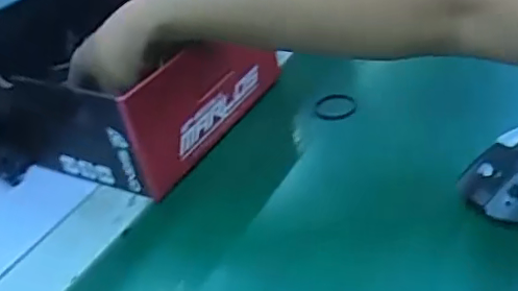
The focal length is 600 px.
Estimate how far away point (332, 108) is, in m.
0.518
